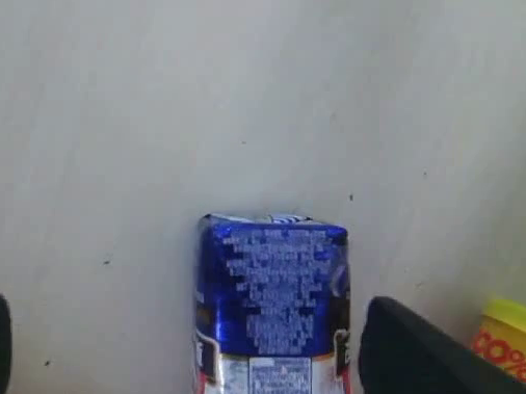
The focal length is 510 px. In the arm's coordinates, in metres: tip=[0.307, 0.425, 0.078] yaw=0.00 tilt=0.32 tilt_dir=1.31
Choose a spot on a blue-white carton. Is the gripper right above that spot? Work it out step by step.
Blue-white carton: pixel (274, 330)
Going straight down, the gripper lands at: (174, 271)
Offset right in the picture ~ 0.025 m
Offset up in the picture ~ -0.006 m
Picture right, in the arm's axes = (cos(yaw), sin(yaw)) = (cos(0.00), sin(0.00)) = (1.000, 0.000)
Picture up, in the arm's axes = (-sin(yaw), cos(yaw)) = (0.000, 1.000)
Move = offset right * picture right + offset up * picture up = 0.025 * (1.000, 0.000) + (-0.006) * (0.000, 1.000) = (0.025, -0.006) m
New position = tip + move = (0.307, 0.425) + (0.025, -0.006) = (0.332, 0.419) m
Distance to move = sqrt(0.025**2 + (-0.006)**2) = 0.026 m
Lined up (within 0.02 m)? 0.026 >= 0.02, so no
